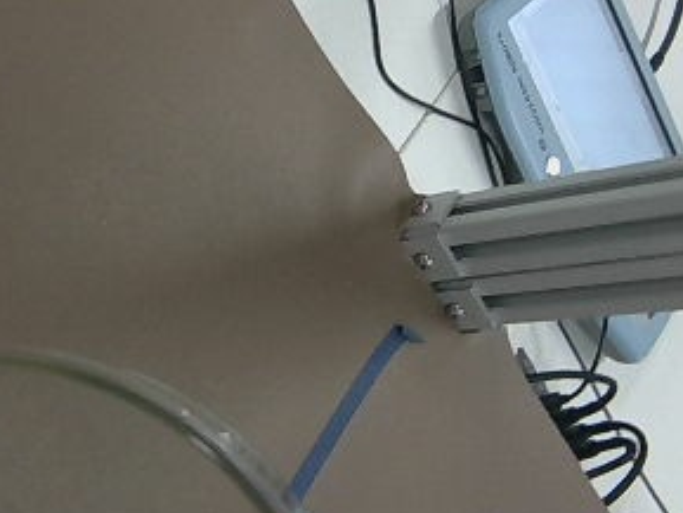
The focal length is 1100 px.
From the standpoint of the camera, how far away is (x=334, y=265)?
1.633 feet

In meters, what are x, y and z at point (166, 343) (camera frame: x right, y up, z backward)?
(-0.066, -0.033, -0.414)

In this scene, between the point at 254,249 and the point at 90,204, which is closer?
the point at 90,204

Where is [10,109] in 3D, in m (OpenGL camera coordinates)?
(-0.114, 0.050, -0.369)

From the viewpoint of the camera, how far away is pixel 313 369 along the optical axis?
478mm

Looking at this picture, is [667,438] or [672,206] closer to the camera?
[672,206]

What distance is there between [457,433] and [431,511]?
4.4 centimetres

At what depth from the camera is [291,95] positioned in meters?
0.491

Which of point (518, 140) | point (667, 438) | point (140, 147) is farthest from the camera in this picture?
point (667, 438)

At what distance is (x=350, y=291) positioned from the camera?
506 mm

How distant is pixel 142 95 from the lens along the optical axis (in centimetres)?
41.7

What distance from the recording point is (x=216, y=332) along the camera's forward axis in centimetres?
43.5

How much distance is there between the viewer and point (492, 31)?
75.5 centimetres

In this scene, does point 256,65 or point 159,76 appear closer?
point 159,76

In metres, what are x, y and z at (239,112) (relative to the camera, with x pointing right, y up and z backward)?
(-0.043, 0.061, -0.461)

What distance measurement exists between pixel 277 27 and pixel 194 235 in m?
0.116

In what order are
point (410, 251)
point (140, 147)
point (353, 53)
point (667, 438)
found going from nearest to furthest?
point (140, 147), point (410, 251), point (353, 53), point (667, 438)

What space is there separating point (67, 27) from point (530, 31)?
0.473 meters

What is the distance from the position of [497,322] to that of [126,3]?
0.228 meters

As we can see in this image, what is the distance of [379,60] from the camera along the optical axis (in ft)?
2.220

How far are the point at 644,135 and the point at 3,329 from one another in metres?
0.639

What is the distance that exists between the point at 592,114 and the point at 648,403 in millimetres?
215

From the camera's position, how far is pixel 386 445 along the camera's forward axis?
0.511m
